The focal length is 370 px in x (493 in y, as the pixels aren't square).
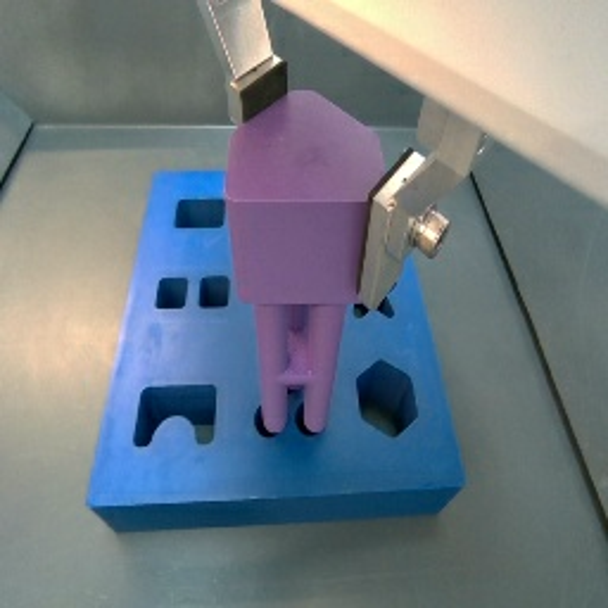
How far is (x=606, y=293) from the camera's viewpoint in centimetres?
28.6

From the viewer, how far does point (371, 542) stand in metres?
0.254

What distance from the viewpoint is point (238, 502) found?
219 millimetres

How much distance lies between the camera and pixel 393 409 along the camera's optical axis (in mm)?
289

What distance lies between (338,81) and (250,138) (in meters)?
0.362

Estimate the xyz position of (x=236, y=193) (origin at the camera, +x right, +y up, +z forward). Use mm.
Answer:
(-19, 25, 114)

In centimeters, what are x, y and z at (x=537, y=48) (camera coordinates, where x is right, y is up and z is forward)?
(4.0, 3.2, 6.1)

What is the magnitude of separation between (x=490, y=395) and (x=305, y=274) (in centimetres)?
25.0

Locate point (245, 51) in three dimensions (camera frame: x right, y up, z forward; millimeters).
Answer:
(-18, 65, 126)

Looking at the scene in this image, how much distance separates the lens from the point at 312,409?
206mm

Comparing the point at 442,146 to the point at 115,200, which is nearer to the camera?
the point at 442,146

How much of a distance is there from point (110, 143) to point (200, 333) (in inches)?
11.26

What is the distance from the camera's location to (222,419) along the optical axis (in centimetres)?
23.9

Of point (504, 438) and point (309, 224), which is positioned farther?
point (504, 438)

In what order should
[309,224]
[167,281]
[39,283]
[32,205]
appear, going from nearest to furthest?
[309,224] < [167,281] < [39,283] < [32,205]

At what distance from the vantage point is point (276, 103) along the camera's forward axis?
13.8 cm

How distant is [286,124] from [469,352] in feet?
0.869

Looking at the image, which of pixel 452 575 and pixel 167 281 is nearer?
pixel 452 575

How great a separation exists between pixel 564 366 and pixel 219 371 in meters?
0.282

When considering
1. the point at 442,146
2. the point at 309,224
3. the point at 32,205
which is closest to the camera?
the point at 442,146

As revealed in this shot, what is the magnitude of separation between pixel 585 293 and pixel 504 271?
0.267 ft

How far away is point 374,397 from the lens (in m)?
0.291

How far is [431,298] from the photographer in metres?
0.355
